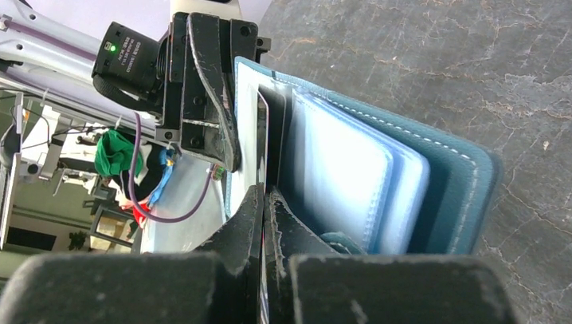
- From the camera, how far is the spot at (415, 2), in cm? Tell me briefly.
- The spot at (415, 2) sits 34.3 centimeters from the camera.
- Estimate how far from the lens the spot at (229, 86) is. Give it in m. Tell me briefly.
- From the lens, the spot at (229, 86) is about 0.226 meters away.
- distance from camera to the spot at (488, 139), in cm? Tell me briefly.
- The estimated depth of the spot at (488, 139) from the camera is 23.9 centimeters.
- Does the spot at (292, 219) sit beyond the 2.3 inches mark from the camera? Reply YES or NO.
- YES.
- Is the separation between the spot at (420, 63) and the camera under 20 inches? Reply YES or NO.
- YES.
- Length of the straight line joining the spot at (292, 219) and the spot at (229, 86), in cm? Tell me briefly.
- The distance separating the spot at (292, 219) and the spot at (229, 86) is roughly 14.7 centimeters.
